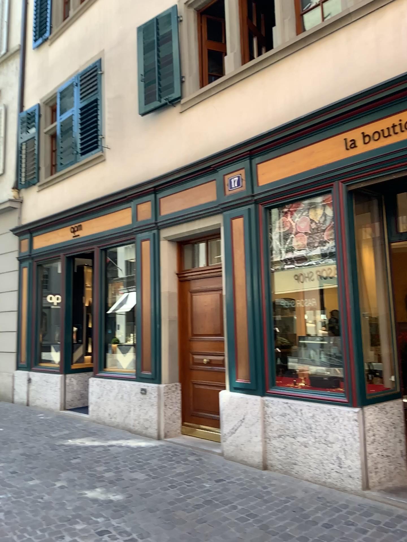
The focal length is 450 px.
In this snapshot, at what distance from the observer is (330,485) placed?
410 cm

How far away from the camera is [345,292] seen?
4207 mm

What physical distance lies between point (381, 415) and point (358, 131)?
2.65 meters

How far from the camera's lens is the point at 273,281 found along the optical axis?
4973 mm

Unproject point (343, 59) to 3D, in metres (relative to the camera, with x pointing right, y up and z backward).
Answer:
(1.32, 2.00, -4.31)

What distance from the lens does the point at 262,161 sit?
16.1ft

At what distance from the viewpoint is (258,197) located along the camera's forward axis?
497 centimetres

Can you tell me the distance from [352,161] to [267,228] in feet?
3.90

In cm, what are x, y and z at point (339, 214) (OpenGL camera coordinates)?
(128, 53, -428)

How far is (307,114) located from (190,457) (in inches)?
151

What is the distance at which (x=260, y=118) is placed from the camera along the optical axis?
16.2ft

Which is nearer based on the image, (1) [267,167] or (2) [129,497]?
(2) [129,497]

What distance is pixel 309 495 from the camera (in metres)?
3.94

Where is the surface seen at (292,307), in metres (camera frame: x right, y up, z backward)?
(0.96, -0.41, -4.91)

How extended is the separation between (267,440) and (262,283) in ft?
5.36

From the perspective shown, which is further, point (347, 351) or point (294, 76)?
point (294, 76)

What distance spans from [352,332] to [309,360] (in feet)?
2.60

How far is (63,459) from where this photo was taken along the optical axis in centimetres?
491

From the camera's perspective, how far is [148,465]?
4.73 m

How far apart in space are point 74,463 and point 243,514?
2.06 metres
